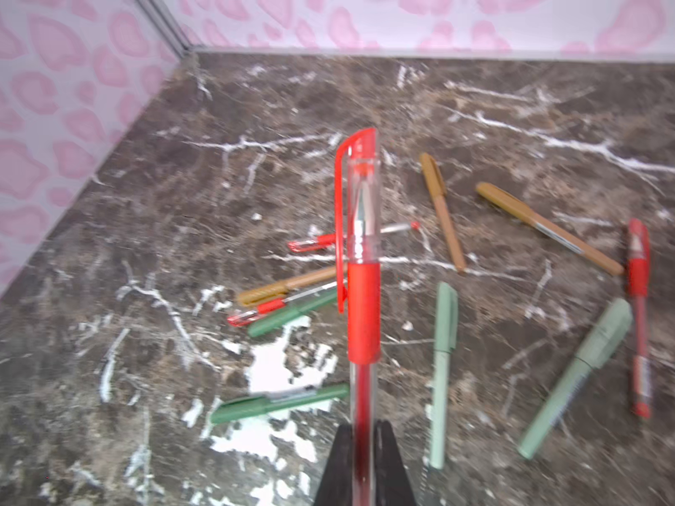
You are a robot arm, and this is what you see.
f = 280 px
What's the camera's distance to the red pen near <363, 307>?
Approximately 8.5 cm
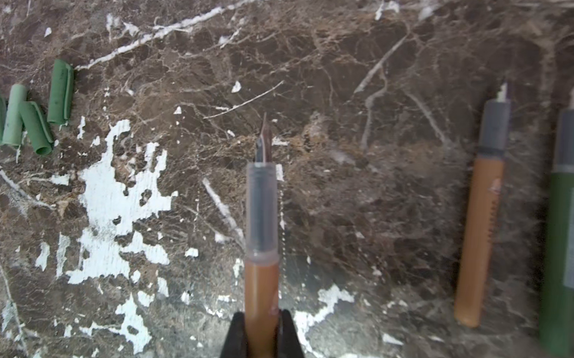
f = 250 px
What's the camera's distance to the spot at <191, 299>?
Approximately 18.4 cm
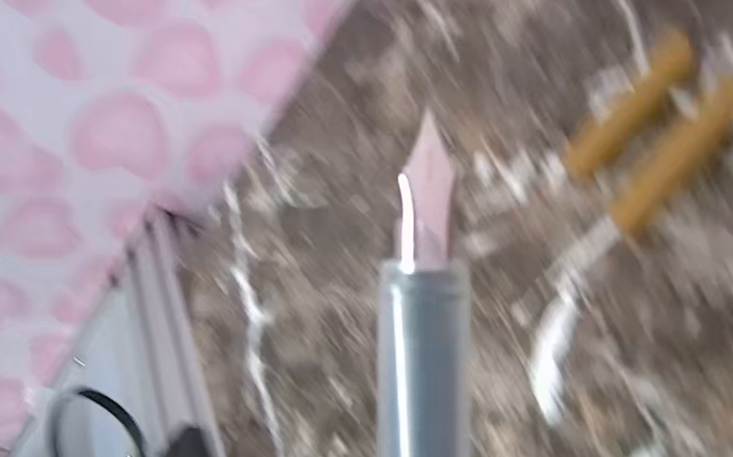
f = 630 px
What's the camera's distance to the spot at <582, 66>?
Approximately 26.7 cm
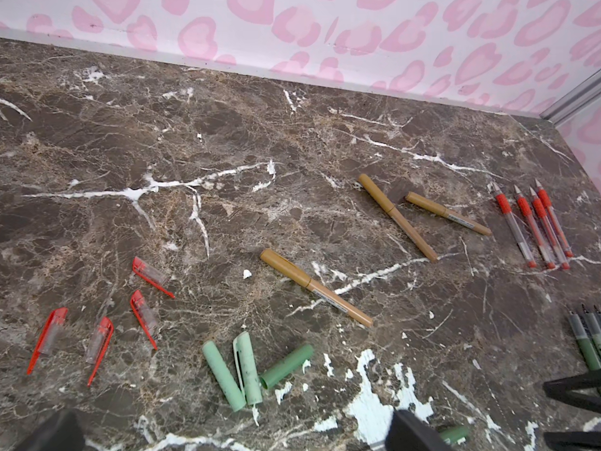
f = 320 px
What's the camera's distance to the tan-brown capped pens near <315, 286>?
Approximately 35.5 cm
